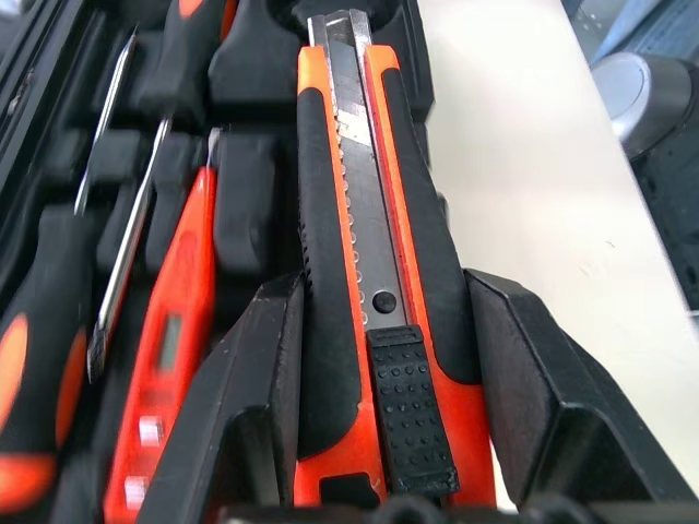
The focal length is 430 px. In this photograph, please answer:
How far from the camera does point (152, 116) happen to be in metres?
0.159

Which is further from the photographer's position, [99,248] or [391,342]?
[99,248]

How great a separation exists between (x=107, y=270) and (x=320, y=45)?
0.349ft

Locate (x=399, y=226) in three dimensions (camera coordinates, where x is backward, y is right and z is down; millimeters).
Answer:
(-106, 12, -9)

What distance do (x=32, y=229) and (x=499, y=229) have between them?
15.6cm

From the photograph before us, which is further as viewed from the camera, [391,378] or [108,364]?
[108,364]

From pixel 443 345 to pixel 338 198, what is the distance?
0.048 m

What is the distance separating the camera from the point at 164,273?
4.90 inches

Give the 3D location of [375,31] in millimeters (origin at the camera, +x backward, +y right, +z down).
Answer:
(-162, 10, -89)

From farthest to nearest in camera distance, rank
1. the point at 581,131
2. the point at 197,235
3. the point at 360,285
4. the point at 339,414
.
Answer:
1. the point at 581,131
2. the point at 197,235
3. the point at 360,285
4. the point at 339,414

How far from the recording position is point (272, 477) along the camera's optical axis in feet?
0.218

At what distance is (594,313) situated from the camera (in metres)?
0.141

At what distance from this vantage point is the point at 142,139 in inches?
5.85

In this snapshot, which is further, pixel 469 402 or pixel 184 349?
pixel 184 349

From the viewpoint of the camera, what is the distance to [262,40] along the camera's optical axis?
161mm

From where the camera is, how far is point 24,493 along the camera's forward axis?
106 mm

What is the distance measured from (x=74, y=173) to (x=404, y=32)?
125 millimetres

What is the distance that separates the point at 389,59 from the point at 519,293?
0.331 ft

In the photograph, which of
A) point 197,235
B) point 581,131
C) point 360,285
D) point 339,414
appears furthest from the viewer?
point 581,131

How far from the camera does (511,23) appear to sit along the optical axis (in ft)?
0.670

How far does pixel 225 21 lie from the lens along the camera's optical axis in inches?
7.00

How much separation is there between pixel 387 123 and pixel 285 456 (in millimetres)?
94

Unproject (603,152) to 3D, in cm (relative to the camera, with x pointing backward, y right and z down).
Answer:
(-16.9, 10.0, -4.5)
